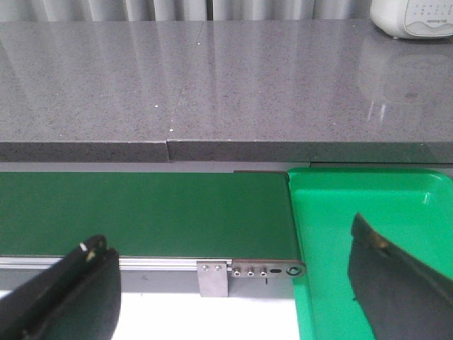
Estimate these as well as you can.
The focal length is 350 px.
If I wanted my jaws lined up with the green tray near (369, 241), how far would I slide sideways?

Taken left-right from the claw, the green tray near (369, 241) is located 39 millimeters right.

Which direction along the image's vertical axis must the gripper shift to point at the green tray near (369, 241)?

From the wrist cam's viewpoint, getting the tool on the green tray near (369, 241) means going up.

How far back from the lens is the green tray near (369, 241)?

The distance from the camera to the green tray near (369, 241) comes out to 103 millimeters.

